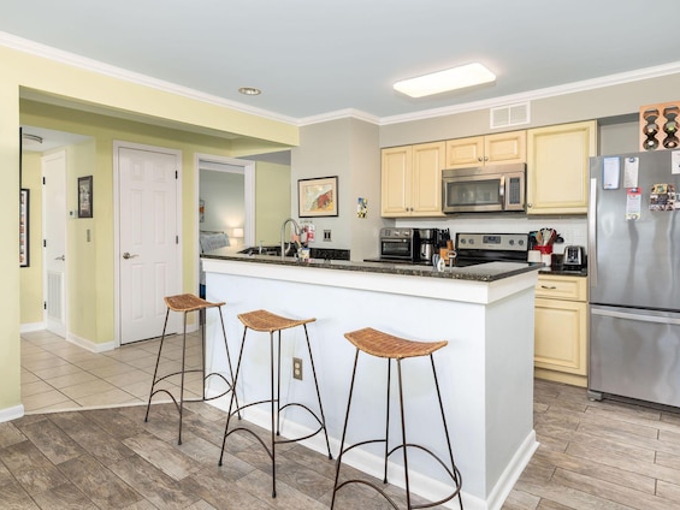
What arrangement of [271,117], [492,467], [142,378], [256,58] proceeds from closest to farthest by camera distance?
1. [492,467]
2. [256,58]
3. [142,378]
4. [271,117]

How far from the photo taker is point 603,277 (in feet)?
10.2

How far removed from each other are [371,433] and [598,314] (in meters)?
1.94

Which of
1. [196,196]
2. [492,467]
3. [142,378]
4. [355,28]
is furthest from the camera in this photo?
[196,196]

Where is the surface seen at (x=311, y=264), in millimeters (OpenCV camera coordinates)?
(-156, 50, 2465)

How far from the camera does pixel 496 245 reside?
416cm

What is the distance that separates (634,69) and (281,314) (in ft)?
9.91

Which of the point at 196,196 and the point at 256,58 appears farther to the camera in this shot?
the point at 196,196

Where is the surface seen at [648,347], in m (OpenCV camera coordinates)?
(2.05, 0.61, 2.94)

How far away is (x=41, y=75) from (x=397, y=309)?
271 centimetres

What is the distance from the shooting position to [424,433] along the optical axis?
6.83 ft

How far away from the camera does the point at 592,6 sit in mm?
2289

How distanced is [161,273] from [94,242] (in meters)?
0.75

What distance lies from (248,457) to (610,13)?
3059 millimetres

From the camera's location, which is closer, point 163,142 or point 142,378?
point 142,378

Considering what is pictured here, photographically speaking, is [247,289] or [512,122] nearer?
[247,289]

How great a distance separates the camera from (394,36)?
2.67 m

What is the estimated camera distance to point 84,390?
11.2ft

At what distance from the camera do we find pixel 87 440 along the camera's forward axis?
8.62 feet

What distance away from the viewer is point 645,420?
9.33 ft

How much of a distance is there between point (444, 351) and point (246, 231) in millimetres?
4257

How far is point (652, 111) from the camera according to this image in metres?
3.19

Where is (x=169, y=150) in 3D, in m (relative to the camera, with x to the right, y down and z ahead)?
(-1.84, -1.13, 4.94)
